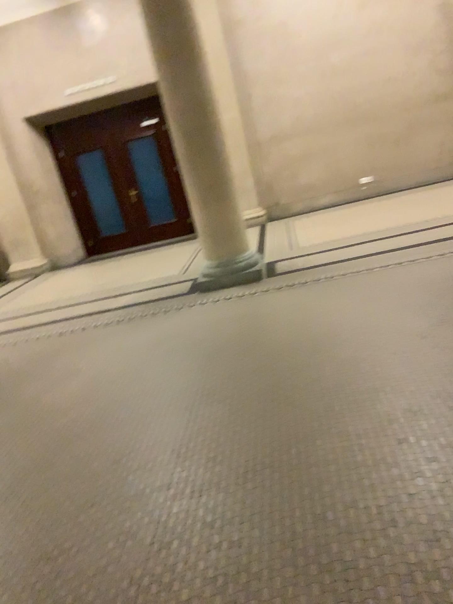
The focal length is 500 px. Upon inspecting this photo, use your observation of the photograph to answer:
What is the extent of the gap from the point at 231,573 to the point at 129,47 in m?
4.78

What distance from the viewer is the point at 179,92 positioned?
495 cm

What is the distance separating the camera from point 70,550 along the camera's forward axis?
2039 mm

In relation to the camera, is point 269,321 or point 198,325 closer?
point 269,321

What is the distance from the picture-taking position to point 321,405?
8.59 ft

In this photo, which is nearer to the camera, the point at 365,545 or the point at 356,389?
the point at 365,545

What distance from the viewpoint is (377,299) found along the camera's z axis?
3873mm

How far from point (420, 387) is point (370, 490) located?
805 millimetres

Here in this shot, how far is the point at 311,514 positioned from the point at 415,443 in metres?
0.57

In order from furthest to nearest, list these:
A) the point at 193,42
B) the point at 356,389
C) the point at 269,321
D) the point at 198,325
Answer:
1. the point at 193,42
2. the point at 198,325
3. the point at 269,321
4. the point at 356,389

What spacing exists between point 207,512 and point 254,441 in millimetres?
495

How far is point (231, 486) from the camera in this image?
217 centimetres

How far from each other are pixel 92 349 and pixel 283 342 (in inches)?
74.6

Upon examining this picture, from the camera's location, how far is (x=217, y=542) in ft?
6.15

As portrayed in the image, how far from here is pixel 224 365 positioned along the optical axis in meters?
3.45

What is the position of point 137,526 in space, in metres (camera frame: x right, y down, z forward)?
(-0.37, 0.95, 2.08)

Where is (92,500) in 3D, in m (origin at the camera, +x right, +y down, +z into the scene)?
(-0.62, 0.95, 2.33)

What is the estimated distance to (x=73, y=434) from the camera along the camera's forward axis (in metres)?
3.02

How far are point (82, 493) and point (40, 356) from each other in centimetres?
258

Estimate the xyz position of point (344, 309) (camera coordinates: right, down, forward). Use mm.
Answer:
(917, 105, 3871)

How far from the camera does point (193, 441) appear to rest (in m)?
2.60

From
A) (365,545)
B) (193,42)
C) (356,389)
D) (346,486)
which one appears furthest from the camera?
(193,42)

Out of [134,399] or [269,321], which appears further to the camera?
[269,321]
